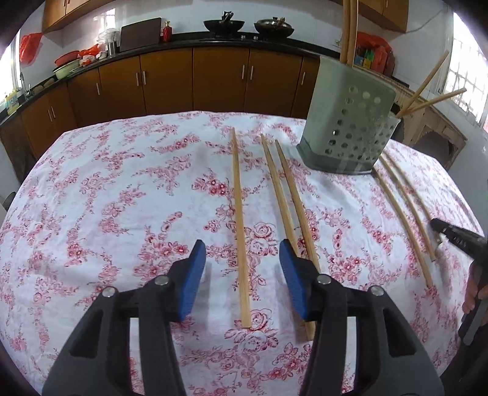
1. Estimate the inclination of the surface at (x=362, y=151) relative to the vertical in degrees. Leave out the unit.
2
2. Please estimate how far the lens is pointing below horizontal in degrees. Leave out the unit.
48
